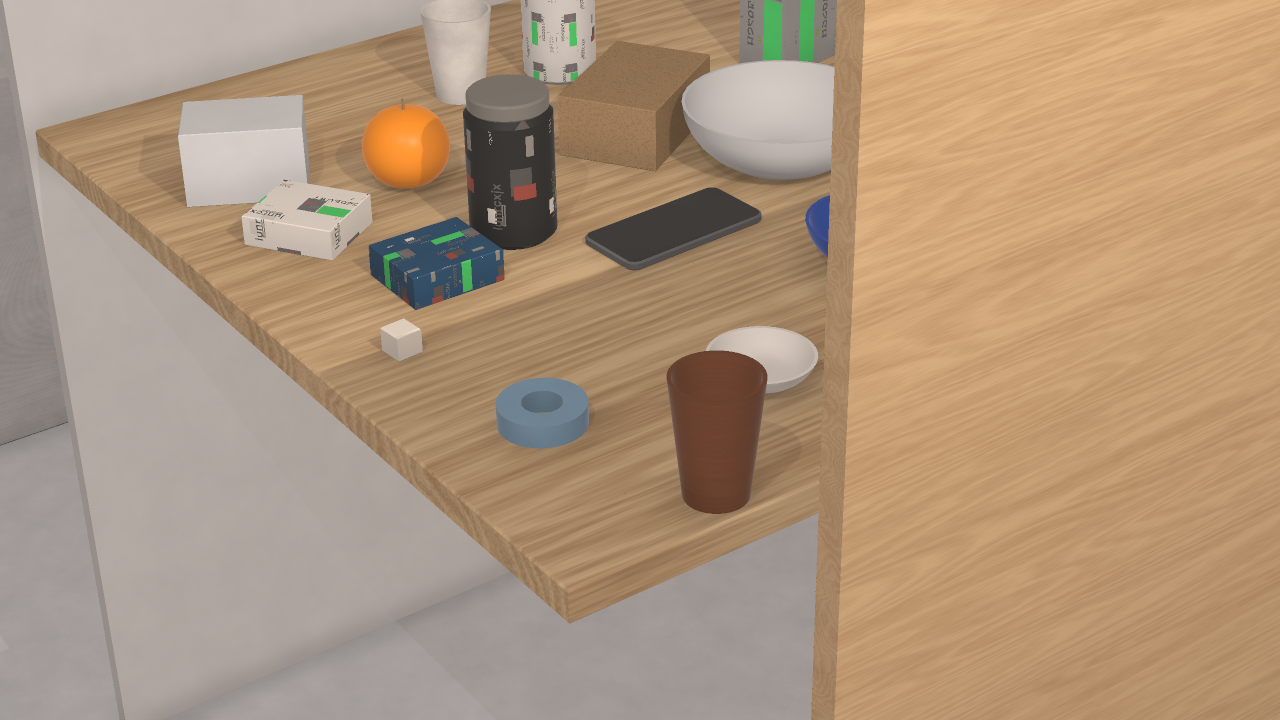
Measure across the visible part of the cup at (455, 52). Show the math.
True size ~ 5.7 cm
Edge pixels: (428, 52), (487, 52)
Size in the image = 487 - 428 = 59 px
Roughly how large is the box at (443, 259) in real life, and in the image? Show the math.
True size ~ 10.1 cm
Edge pixels: (379, 281), (493, 243)
Size in the image = sqrt((493 - 379)**2 + (281 - 243)**2) = 120 px
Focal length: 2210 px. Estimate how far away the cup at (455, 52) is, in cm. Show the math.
Distance from the camera = focal length * true size / size in the image = 2210 * 5.7 / 59 = 213.5 cm
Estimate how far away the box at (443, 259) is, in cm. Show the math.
Distance from the camera = focal length * true size / size in the image = 2210 * 10.1 / 120 = 186.0 cm
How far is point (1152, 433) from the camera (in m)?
1.321
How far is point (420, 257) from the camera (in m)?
1.851
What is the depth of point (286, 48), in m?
2.276
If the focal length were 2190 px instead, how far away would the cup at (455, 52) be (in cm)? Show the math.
Distance from the camera = focal length * true size / size in the image = 2190 * 5.7 / 59 = 211.6 cm
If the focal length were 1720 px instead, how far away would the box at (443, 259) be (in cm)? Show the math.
Distance from the camera = focal length * true size / size in the image = 1720 * 10.1 / 120 = 144.8 cm
